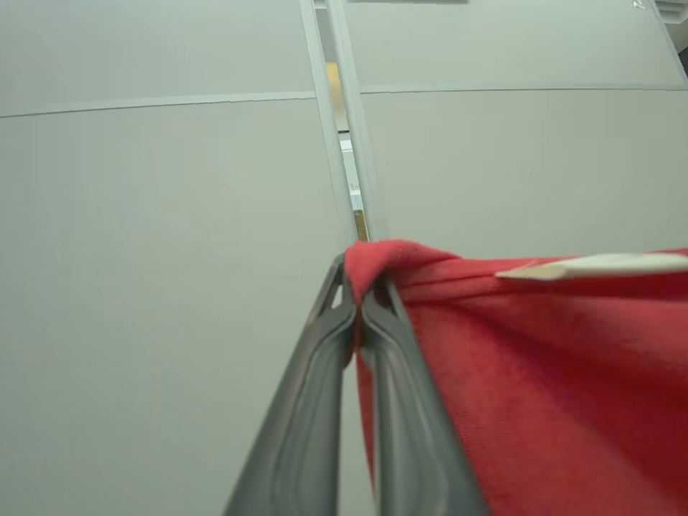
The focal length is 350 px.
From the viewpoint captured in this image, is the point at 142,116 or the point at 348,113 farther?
the point at 348,113

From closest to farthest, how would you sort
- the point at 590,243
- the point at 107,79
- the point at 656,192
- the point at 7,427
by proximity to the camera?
the point at 7,427
the point at 107,79
the point at 590,243
the point at 656,192

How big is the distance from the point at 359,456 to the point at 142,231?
525 mm

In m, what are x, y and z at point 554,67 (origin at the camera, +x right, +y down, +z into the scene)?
(0.545, -0.492, 0.867)

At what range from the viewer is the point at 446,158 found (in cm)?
76.0

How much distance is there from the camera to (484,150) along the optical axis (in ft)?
2.567

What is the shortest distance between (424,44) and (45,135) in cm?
81.0

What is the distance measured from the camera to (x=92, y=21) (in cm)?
65.3

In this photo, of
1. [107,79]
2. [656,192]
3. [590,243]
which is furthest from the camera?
[656,192]

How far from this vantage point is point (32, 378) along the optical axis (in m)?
0.529

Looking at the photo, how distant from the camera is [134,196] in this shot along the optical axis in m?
0.608

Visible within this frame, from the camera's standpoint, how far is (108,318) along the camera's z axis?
563mm

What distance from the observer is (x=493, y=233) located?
744 mm

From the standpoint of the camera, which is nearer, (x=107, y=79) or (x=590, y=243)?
(x=107, y=79)

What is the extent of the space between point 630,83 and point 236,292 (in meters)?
1.150

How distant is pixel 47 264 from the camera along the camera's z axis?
562 millimetres

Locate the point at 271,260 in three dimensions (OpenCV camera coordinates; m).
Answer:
(-0.129, 0.003, 0.630)

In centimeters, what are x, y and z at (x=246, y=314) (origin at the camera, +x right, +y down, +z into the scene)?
(-16.6, 9.6, 60.4)

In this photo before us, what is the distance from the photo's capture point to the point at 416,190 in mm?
730

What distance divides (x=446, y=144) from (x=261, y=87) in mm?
414

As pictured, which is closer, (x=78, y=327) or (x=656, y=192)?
(x=78, y=327)

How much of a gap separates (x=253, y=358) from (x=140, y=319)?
195 mm

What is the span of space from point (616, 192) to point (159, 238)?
3.338 feet
